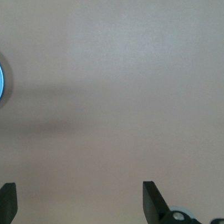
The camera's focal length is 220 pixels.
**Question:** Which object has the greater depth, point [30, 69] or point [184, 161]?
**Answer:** point [184, 161]

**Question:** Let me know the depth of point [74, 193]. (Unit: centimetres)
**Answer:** 64

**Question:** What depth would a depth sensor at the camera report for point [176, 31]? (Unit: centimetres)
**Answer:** 56

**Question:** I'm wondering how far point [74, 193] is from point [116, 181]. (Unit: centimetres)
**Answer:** 13

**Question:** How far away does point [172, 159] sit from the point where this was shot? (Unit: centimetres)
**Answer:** 64

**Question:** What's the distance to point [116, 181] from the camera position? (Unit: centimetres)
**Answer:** 64

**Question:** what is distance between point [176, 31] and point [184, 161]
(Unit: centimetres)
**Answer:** 36

